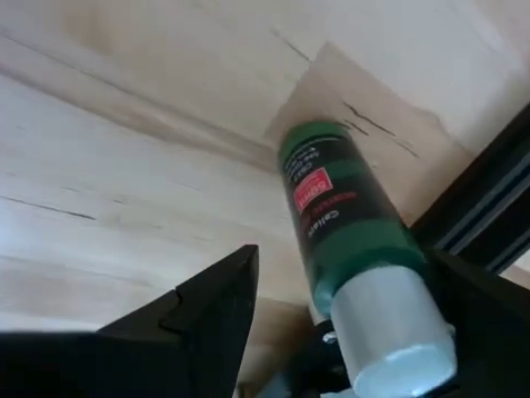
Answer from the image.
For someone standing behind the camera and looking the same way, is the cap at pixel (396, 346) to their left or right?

right

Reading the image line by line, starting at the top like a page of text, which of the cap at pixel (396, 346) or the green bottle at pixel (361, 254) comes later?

the cap

